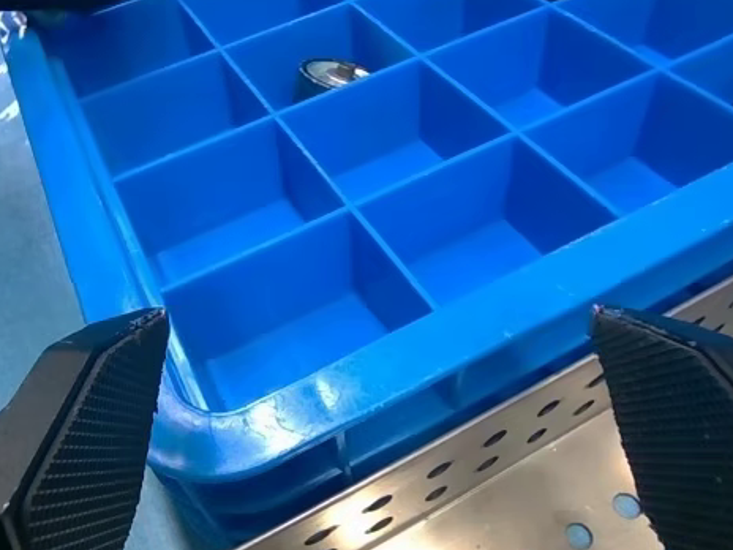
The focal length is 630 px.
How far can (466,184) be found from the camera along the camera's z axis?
0.201m

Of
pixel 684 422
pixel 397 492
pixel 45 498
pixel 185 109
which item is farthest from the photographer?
pixel 185 109

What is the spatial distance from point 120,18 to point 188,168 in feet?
0.266

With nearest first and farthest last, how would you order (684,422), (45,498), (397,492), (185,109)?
(45,498)
(684,422)
(397,492)
(185,109)

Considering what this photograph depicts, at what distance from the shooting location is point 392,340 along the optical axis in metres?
0.127

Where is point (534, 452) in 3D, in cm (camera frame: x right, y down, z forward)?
(4.8, 5.2, 18.9)

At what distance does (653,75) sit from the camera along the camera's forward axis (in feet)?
0.679

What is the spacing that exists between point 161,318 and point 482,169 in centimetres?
13.0

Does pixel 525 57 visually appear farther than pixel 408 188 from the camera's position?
Yes

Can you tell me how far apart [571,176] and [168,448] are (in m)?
0.133

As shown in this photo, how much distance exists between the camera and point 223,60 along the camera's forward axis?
22.1 centimetres

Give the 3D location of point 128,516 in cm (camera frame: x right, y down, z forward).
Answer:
(-3.2, 3.3, 8.3)

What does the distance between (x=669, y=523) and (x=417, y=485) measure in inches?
2.99

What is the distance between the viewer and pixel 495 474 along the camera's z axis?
18.5 centimetres

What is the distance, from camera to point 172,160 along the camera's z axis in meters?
0.196

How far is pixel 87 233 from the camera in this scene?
6.00 inches

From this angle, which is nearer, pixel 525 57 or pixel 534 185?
pixel 534 185

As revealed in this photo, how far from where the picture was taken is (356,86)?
21.5cm

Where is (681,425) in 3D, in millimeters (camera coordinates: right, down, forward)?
(40, 19, 84)

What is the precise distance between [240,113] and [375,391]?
14.5 cm

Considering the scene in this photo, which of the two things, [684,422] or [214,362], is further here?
[214,362]

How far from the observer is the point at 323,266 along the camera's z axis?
191mm
